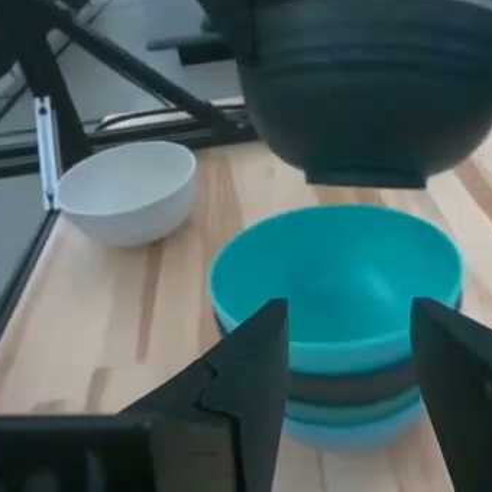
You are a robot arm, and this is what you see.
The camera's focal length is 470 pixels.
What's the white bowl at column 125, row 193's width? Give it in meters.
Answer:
Somewhere near 0.145 m.
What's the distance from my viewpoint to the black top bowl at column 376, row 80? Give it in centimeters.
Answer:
Close to 19.3 cm.
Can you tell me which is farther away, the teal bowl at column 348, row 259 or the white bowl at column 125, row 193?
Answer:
The white bowl is more distant.
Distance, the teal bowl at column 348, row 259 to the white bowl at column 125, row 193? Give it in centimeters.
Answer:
The distance is about 34.0 cm.
